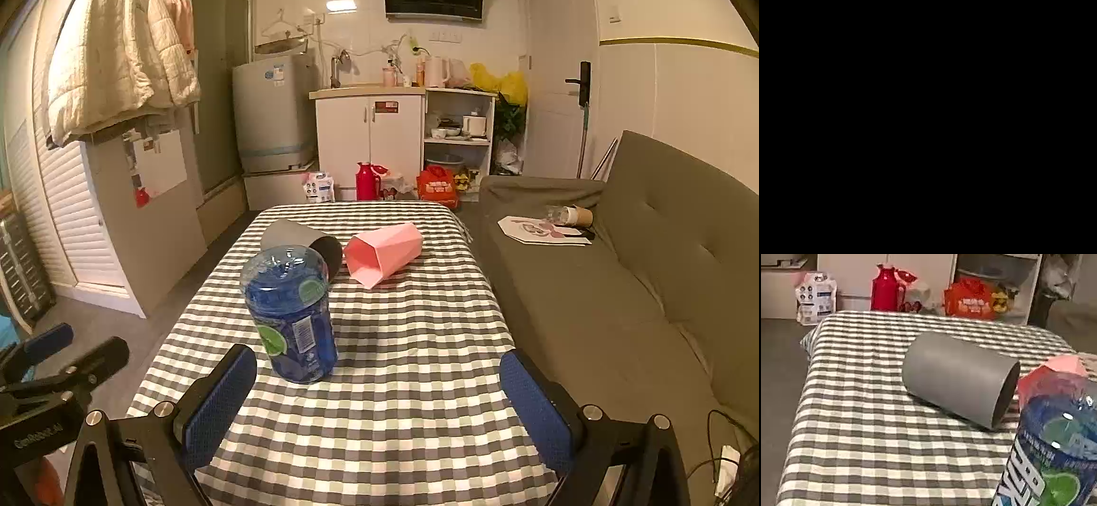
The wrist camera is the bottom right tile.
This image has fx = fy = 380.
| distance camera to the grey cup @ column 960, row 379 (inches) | 13.4 |
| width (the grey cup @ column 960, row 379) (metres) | 0.072 |
